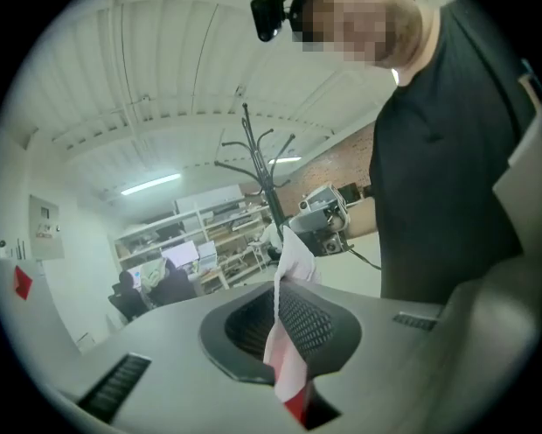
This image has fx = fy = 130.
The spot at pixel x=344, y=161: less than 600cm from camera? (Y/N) Y
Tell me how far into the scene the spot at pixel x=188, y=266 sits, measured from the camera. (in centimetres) 200.1cm, roughly.
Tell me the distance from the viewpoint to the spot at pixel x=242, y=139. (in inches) The depth is 96.2in.
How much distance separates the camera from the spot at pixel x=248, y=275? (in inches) Maybe 111.8in.
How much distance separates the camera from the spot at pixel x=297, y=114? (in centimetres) Depth: 212.2cm.
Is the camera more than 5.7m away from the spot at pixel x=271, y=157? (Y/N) N
